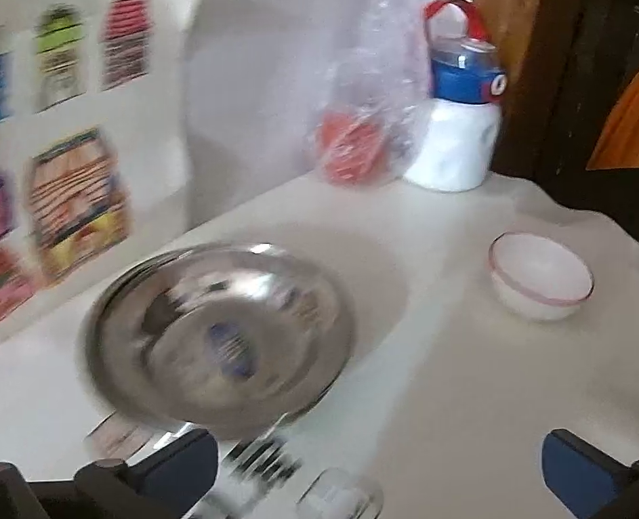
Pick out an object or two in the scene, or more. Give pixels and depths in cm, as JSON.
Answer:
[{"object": "small bowl", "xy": [541, 276], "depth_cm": 39.6}]

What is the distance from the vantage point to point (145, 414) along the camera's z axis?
25.2cm

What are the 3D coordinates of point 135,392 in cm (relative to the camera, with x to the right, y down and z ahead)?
(-10.6, 7.2, 26.8)

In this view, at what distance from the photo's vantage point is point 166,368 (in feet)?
0.980

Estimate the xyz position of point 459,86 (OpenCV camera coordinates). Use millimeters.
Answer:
(129, -169, 455)

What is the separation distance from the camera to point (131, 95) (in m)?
0.336

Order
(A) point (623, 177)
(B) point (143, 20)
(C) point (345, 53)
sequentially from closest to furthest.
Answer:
(B) point (143, 20) → (C) point (345, 53) → (A) point (623, 177)

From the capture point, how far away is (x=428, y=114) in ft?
1.520

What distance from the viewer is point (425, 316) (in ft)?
1.208

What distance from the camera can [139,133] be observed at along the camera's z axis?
35.5 cm

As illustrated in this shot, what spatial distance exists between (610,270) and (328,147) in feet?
0.970

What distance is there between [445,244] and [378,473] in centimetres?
23.7

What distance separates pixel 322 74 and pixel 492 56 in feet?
0.544

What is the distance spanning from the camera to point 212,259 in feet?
1.170

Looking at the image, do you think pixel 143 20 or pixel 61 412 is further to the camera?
pixel 143 20

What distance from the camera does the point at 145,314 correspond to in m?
0.321

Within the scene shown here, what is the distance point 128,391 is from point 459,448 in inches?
7.68

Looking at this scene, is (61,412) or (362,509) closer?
(362,509)
